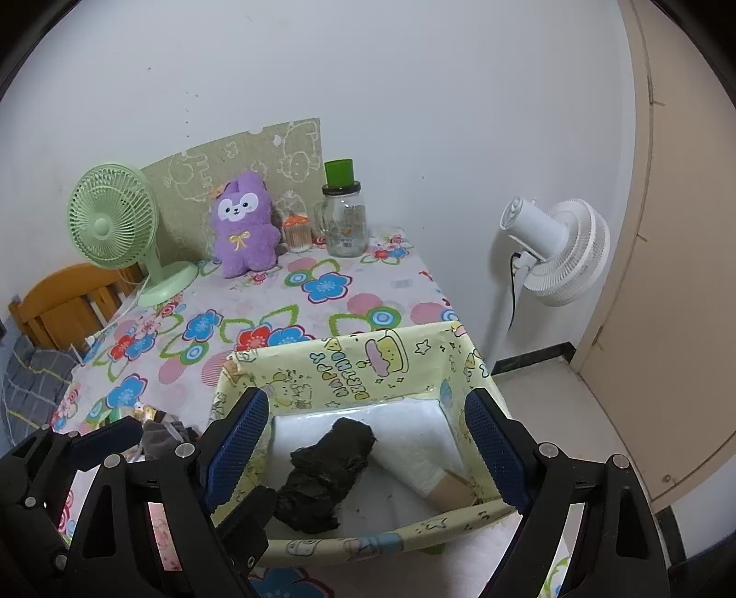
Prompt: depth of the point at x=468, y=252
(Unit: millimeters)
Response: Approximately 746 mm.

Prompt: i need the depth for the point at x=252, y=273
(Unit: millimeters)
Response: Approximately 538 mm.

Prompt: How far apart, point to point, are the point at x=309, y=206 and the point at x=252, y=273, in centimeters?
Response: Approximately 20.8 cm.

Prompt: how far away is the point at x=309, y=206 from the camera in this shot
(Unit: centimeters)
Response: Approximately 61.5 cm.

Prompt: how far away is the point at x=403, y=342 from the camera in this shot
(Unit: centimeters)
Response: Approximately 22.4 cm.

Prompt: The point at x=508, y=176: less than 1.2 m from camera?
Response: Yes.

